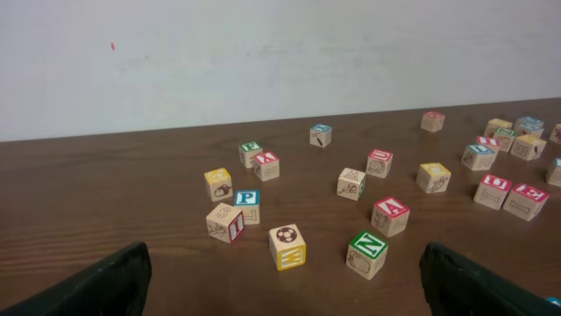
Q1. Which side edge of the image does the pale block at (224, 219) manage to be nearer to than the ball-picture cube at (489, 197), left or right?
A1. left

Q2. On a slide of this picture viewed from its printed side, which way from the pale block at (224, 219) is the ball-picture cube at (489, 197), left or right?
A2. right

